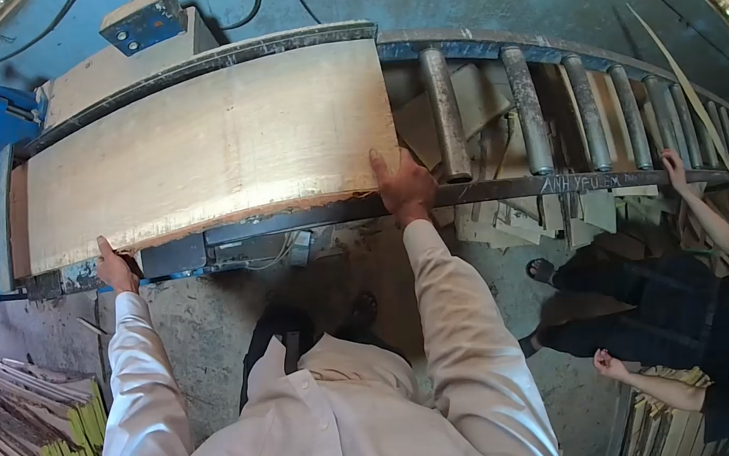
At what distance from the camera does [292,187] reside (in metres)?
0.554

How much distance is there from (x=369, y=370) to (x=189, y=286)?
1.258 meters

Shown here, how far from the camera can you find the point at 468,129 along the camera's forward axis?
4.380 ft

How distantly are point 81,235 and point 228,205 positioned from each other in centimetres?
38.8

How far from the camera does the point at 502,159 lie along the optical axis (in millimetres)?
1284

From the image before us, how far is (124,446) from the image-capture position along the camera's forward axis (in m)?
0.220

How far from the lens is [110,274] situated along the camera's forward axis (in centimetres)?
49.1

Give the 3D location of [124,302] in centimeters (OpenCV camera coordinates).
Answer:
(-41.9, 12.1, 44.7)

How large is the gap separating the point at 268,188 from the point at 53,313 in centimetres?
207.7

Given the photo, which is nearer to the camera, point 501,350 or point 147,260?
point 501,350

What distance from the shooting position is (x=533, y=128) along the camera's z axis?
0.609 metres

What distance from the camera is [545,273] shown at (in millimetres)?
1437

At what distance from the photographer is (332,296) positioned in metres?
1.406

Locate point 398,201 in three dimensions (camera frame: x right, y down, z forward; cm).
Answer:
(5.4, -4.3, 51.9)

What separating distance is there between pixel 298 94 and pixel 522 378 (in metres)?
0.577

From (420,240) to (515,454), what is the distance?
344 mm

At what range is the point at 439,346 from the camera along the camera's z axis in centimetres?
40.7

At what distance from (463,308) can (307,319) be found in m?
1.015

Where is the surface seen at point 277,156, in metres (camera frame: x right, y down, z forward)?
(-0.151, -0.130, 0.557)

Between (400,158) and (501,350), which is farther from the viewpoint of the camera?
(400,158)
